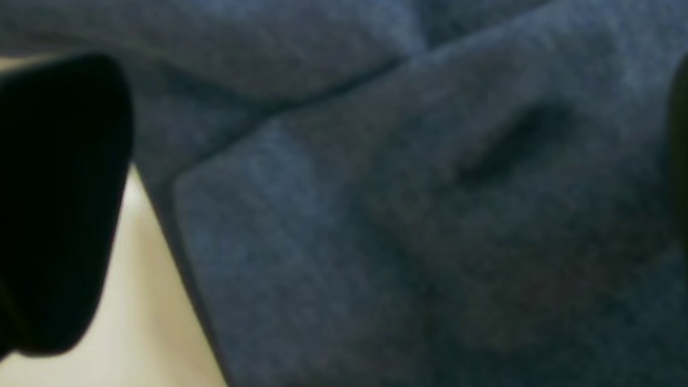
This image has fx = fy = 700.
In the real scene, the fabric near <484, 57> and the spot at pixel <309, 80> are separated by 4.1 centimeters, point to point.
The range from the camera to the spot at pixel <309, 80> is 15.9 centimeters.
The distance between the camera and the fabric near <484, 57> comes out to 13.9 centimeters.
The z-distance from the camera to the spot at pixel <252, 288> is 16.9 centimeters.
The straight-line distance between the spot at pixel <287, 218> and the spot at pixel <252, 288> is 1.8 centimeters.
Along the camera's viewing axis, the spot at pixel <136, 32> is 16.0 centimeters out.
